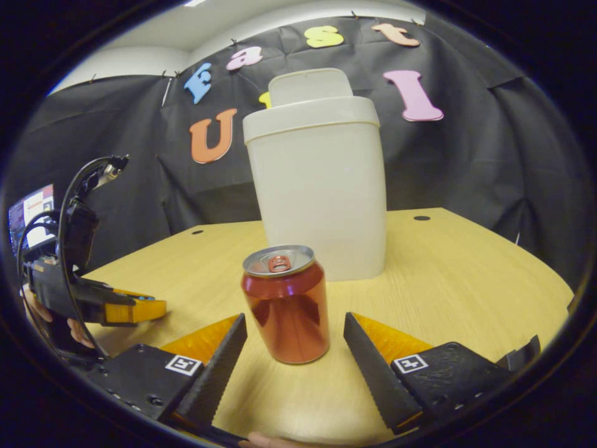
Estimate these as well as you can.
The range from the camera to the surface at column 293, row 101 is 380 mm.
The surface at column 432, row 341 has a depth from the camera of 131 mm.
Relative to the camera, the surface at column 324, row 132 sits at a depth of 232 mm.
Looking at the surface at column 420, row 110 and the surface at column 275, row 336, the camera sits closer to the surface at column 275, row 336.
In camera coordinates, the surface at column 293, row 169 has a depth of 259 mm.
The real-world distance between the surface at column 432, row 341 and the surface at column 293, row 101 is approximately 540 mm.
